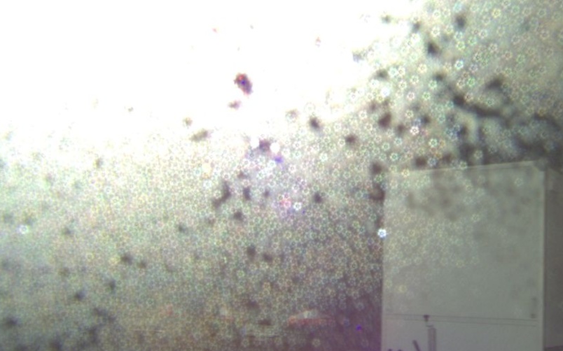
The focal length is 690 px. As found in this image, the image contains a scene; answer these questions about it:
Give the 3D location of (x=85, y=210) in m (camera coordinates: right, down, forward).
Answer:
(-8.38, 1.49, 30.10)

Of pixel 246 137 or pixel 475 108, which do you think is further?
pixel 246 137

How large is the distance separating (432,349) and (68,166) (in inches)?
702

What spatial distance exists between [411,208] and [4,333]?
24.7 feet

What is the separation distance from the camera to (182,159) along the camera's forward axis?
20.2 metres

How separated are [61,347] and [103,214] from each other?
1207 cm

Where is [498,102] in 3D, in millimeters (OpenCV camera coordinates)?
(4253, -1374, 13493)

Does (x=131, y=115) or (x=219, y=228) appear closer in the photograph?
(x=131, y=115)

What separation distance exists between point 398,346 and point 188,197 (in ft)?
64.3

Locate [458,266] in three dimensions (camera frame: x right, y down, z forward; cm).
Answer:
(160, 78, 607)

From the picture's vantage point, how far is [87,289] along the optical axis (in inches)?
484

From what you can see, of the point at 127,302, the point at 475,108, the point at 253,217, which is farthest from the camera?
the point at 253,217

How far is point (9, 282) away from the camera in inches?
437

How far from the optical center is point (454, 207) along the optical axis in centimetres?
617

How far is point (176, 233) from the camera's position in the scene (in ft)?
88.3

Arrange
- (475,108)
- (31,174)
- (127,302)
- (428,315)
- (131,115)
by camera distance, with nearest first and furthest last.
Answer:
(428,315), (127,302), (475,108), (131,115), (31,174)

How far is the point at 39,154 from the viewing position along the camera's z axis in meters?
21.0

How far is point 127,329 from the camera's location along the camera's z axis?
34.2ft

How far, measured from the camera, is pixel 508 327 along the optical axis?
570cm

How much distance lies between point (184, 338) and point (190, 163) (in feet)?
28.9

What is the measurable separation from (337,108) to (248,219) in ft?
35.5

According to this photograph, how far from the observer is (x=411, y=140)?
16458 mm
